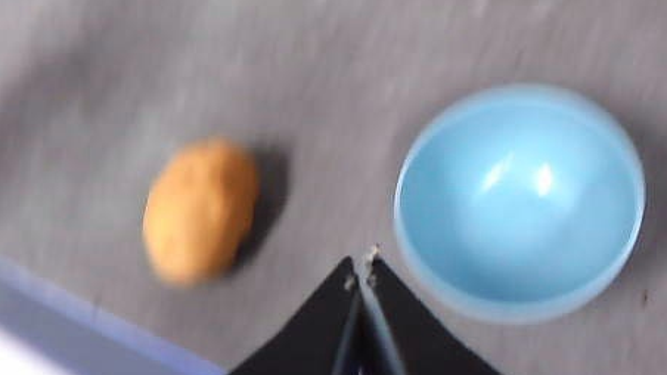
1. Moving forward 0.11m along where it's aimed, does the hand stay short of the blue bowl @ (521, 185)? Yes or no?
yes
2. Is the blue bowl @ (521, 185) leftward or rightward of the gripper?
right
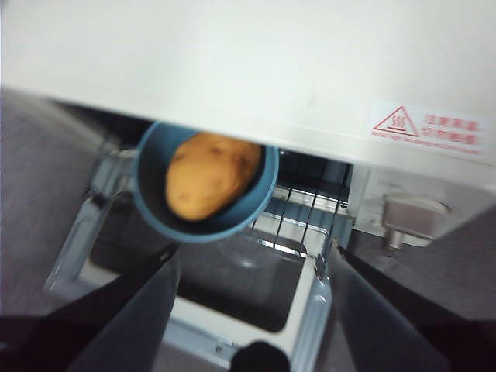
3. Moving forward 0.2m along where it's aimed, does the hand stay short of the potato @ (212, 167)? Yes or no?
no
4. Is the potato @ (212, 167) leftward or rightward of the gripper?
left
